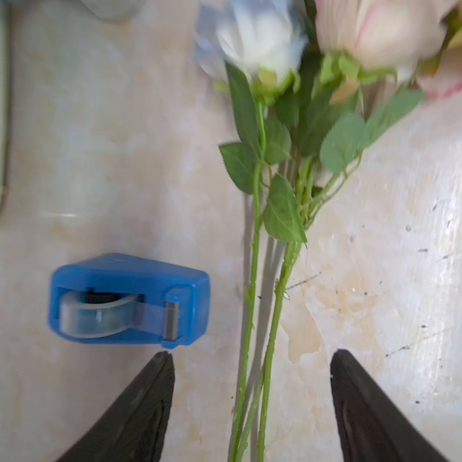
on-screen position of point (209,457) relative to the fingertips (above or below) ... Below.
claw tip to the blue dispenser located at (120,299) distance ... 13.3 cm.
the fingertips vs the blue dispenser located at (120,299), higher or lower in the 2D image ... Lower.
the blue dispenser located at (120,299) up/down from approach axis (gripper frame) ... 4.5 cm down.
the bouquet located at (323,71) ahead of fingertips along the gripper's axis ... 11.6 cm.
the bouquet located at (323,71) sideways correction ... 4.5 cm right.
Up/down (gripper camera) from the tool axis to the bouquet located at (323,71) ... Up.
